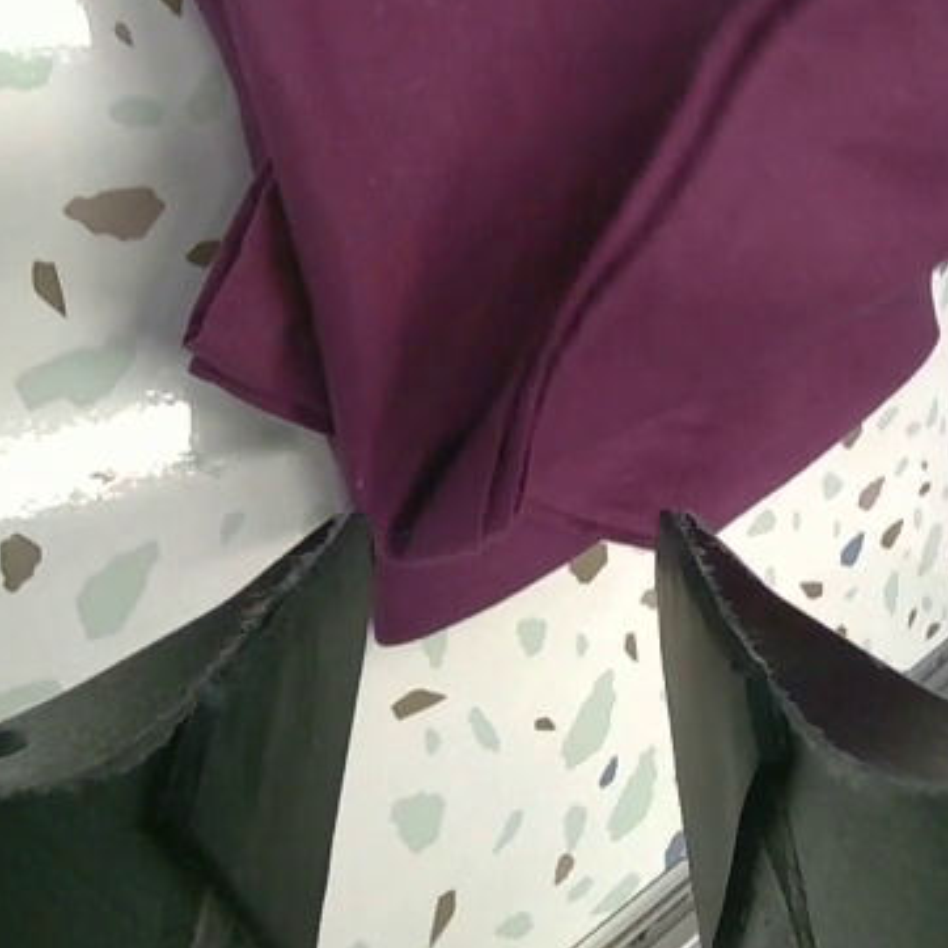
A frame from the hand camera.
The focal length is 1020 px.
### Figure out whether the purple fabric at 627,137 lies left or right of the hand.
right

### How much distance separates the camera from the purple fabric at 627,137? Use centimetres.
26.1 centimeters

